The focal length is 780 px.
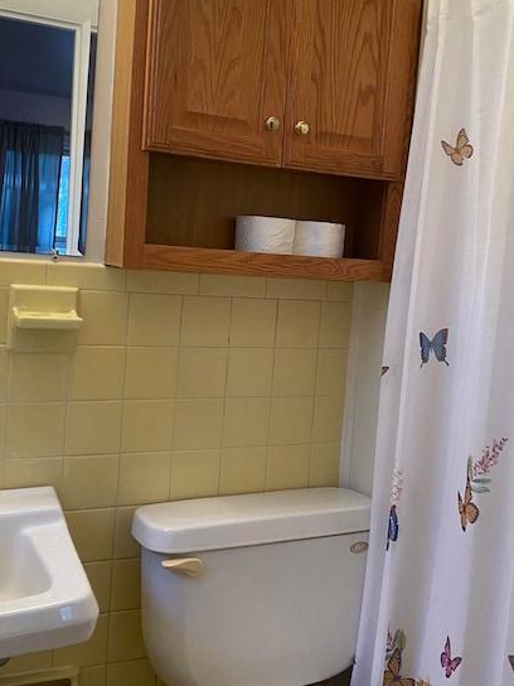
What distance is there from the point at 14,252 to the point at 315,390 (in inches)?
28.8

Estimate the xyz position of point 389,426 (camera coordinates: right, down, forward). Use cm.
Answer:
(28, 18, 163)

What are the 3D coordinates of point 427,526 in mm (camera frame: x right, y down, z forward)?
(345, 369, 1560)

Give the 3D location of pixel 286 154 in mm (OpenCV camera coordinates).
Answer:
(59, -371, 1513)

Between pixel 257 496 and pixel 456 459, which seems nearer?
pixel 456 459

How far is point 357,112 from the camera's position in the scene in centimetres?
156

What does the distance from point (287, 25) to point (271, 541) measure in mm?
1014

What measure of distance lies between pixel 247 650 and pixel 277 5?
1264 mm

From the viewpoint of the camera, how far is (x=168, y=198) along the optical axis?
1.59 metres

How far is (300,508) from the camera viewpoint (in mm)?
1641

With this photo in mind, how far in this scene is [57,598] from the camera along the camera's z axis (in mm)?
1162

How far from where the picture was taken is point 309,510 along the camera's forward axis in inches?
64.4

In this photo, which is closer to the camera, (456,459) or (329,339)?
(456,459)

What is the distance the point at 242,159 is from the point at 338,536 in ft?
2.63

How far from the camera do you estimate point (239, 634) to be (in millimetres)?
1561

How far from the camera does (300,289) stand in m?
1.75

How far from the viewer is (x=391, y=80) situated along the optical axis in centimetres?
158

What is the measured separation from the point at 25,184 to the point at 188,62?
0.38 metres

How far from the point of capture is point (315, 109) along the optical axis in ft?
5.00

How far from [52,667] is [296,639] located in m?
0.50

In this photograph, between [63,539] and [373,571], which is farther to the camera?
[373,571]
